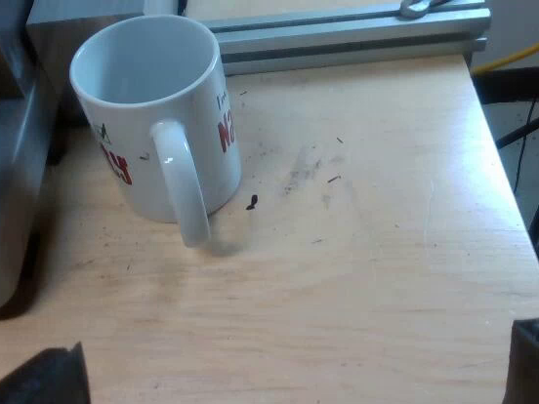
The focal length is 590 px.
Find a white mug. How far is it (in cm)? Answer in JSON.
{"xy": [147, 77], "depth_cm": 37.2}
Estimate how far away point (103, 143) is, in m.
0.336
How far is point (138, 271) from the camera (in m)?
0.359
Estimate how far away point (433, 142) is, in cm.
40.6
